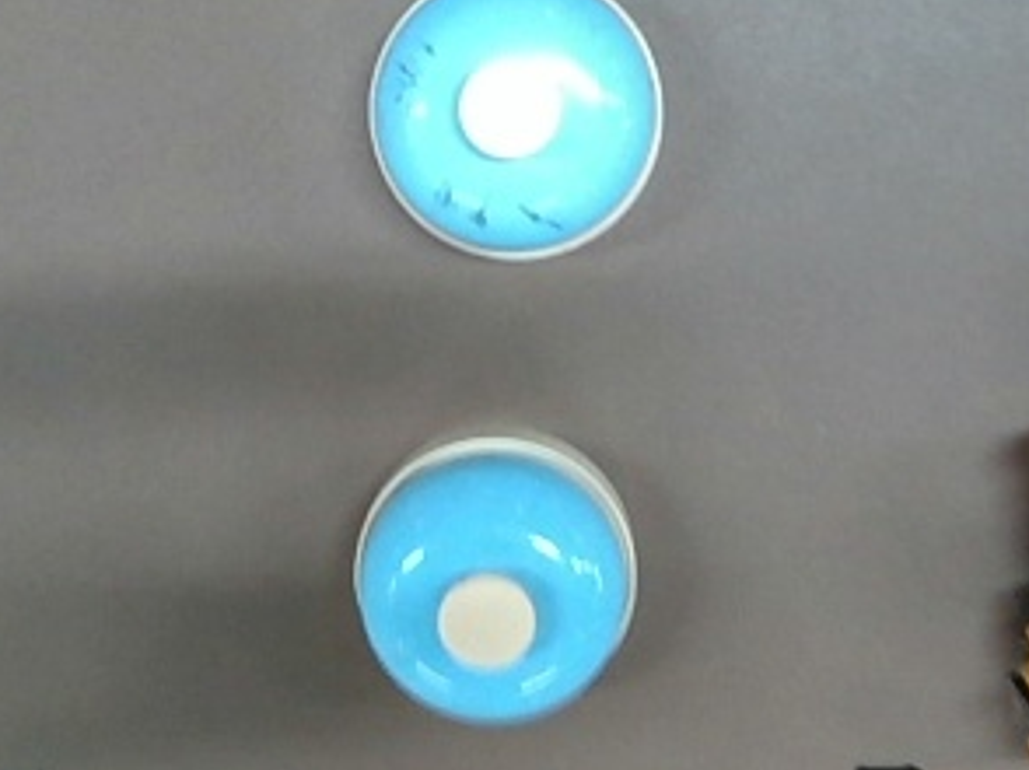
[INFO] the blue bell @ (491, 582) width (real) (mm): 59
[INFO] the blue bell @ (491, 582) observed depth (mm): 278
